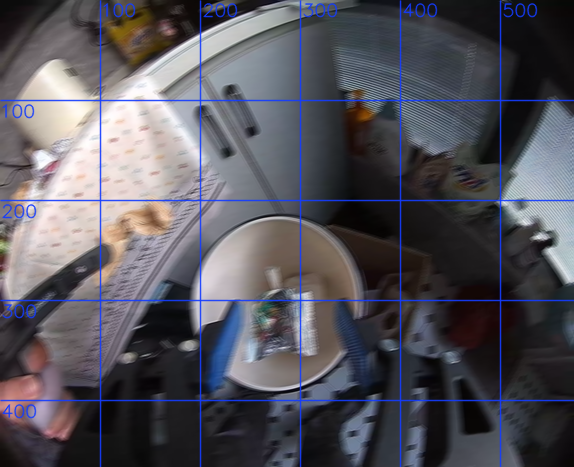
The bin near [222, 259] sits 34.5 cm from the camera.
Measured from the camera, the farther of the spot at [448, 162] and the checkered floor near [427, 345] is the checkered floor near [427, 345].
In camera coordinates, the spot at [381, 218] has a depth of 90.1 cm.
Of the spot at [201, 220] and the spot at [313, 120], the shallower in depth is the spot at [201, 220].
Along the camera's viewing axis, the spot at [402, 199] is 69.3 cm out.
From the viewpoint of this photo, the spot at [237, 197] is 48.6 cm away.
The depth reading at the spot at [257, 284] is 46.1 cm.
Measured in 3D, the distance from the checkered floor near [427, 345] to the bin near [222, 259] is 90.9 cm.
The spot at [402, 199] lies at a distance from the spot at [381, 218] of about 21.3 cm.
